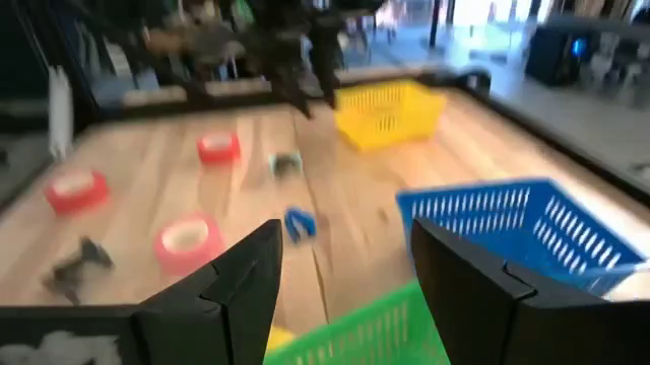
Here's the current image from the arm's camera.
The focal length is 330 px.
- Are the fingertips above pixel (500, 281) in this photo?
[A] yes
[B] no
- [A] yes
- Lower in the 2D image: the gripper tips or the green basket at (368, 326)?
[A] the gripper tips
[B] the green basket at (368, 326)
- [B] the green basket at (368, 326)
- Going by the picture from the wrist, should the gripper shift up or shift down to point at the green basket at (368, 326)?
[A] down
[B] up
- [A] down
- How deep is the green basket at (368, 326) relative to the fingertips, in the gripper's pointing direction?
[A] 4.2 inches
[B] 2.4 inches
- [B] 2.4 inches
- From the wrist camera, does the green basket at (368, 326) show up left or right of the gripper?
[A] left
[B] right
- [B] right
